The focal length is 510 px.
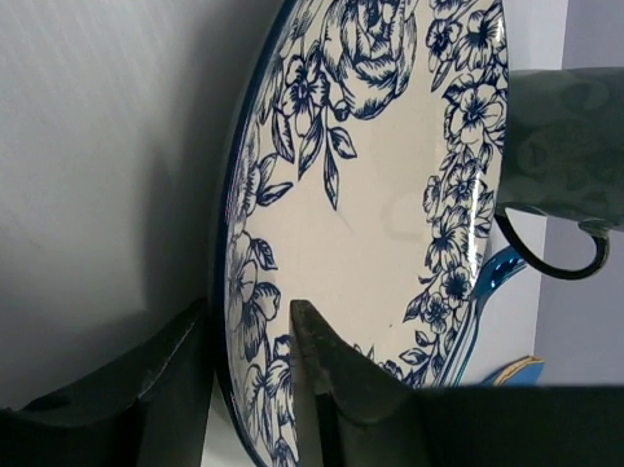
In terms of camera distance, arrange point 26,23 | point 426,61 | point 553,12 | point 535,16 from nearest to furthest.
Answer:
1. point 26,23
2. point 426,61
3. point 535,16
4. point 553,12

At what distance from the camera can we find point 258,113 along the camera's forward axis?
0.125 m

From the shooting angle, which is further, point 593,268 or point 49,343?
point 593,268

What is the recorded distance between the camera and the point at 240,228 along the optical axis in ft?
0.440

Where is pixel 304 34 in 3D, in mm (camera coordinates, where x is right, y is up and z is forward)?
(-2, 55, 141)

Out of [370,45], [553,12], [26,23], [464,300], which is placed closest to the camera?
[26,23]

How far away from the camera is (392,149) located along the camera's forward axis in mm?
209

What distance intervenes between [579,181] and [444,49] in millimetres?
116

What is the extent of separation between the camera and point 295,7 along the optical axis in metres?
0.126

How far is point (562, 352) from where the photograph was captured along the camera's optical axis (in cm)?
73.9

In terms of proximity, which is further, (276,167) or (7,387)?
(276,167)

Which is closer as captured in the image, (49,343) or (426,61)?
(49,343)

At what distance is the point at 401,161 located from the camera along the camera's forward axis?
0.714 feet

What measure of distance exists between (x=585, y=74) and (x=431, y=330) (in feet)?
0.534

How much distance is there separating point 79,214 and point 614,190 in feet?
0.879

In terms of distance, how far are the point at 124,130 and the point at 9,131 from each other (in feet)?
0.087

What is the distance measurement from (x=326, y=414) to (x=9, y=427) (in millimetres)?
38

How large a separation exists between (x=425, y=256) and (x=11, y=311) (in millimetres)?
204

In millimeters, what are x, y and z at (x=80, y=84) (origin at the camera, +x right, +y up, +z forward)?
(-48, 31, 102)

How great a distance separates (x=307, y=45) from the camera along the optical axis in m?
0.145

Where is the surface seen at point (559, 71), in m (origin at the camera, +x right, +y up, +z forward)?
(0.140, 0.091, 0.299)

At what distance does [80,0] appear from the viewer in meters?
0.099

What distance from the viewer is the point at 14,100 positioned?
0.092 metres
